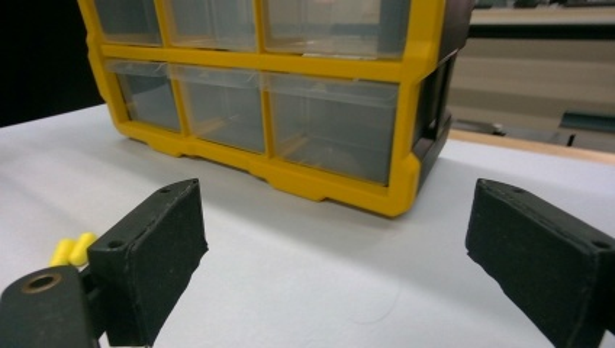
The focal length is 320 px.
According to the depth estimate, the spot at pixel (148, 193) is thirty centimetres from the camera.
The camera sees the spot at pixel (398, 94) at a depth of twenty centimetres.
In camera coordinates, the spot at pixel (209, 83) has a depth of twenty-nine centimetres.
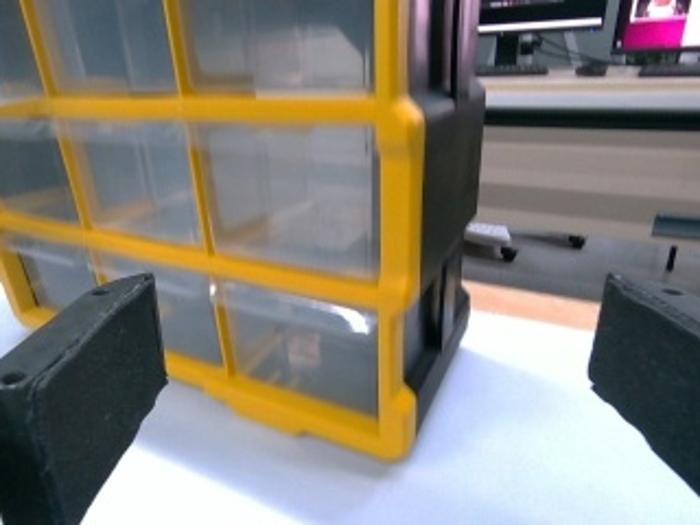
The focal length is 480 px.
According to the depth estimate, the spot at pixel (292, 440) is thirty-one centimetres from the camera.
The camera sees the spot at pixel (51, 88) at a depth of thirty centimetres.
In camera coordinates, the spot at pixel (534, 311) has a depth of forty-eight centimetres.
